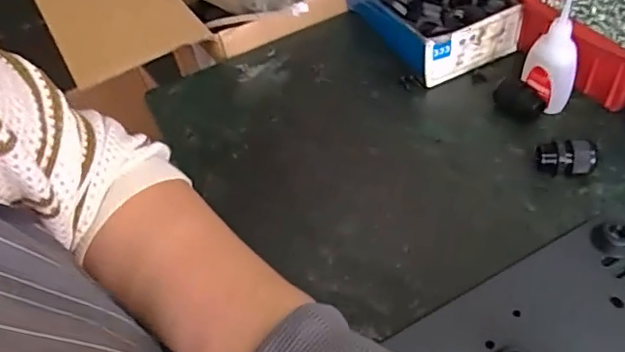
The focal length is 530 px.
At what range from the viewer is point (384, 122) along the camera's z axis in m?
0.46

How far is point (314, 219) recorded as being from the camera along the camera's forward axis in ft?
1.31

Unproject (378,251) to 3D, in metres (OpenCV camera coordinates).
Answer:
(0.048, 0.054, 0.375)

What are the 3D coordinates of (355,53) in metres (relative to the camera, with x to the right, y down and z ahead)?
(0.044, -0.122, 0.530)

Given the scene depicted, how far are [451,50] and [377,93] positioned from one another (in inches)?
2.96

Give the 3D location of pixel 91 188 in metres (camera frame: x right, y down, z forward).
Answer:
(-0.118, 0.007, 0.291)

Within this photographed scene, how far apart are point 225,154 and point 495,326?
259 mm

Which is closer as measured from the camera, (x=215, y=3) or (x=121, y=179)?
(x=121, y=179)

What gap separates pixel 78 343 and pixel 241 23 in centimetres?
40.6

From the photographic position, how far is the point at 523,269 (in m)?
0.34

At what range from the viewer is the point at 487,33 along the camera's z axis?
459 millimetres

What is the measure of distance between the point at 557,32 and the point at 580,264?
7.13 inches

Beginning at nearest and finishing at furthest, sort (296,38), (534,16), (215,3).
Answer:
(534,16), (296,38), (215,3)

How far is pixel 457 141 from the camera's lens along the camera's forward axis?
1.421ft

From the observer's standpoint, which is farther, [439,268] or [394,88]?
[394,88]

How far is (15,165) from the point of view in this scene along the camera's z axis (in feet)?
0.75

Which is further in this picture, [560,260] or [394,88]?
[394,88]

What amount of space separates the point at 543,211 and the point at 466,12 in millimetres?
197

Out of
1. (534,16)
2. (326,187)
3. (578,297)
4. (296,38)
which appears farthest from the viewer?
(296,38)

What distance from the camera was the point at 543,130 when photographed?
0.43 m

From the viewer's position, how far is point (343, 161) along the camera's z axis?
17.23 inches

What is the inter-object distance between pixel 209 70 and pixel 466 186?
0.910ft

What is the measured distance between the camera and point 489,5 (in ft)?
1.53
